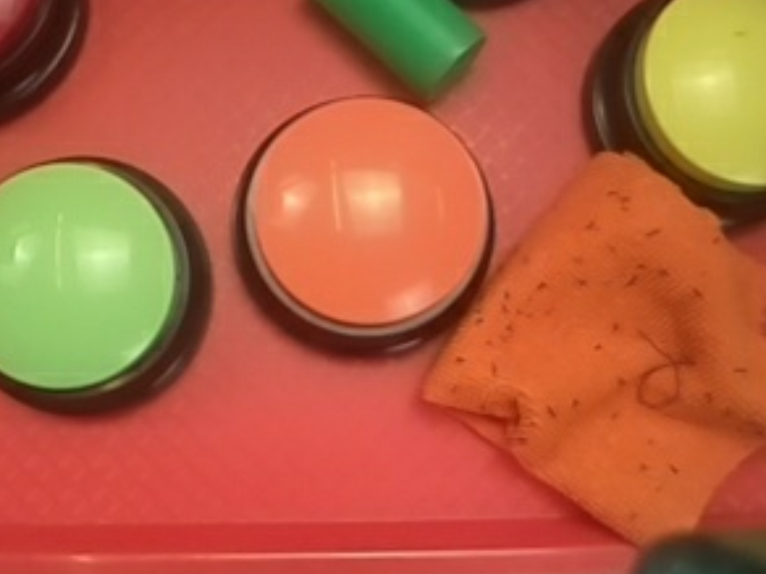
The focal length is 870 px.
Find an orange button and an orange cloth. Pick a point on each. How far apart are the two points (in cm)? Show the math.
Orange button: at (365, 216), depth ≈ 27.1 cm
Orange cloth: at (628, 352), depth ≈ 28.3 cm
Difference in the image plane ≈ 9.7 cm
Depth difference = 28.3 - 27.1 = 1.2 cm
Distance = √(difference in the image plane² + depth difference²) = √(9.7² + 1.2²) = 9.8 cm
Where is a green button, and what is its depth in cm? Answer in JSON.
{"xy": [69, 279], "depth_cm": 26.9}
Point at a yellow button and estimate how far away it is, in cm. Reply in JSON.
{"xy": [735, 82], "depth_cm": 27.1}
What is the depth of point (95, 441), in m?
0.30
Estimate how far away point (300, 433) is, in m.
0.30
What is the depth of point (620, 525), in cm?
28.4
